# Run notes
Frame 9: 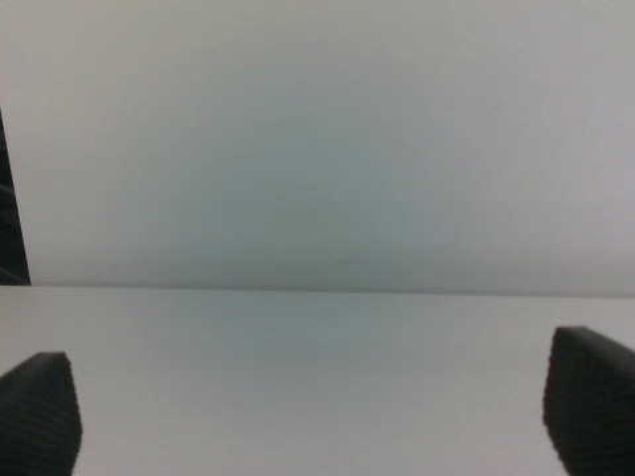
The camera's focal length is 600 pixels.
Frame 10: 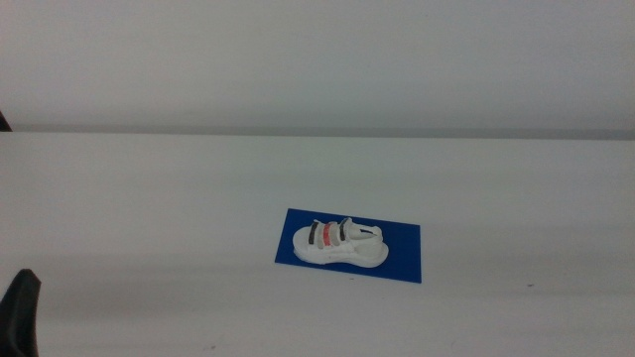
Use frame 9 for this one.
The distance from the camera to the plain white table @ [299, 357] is 50 centimeters.
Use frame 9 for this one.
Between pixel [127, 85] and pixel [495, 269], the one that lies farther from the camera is pixel [495, 269].
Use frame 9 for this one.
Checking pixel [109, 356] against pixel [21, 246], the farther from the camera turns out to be pixel [21, 246].
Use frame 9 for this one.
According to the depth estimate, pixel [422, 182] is 63 centimeters from the camera.
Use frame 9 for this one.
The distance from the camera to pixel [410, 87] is 59 centimeters.
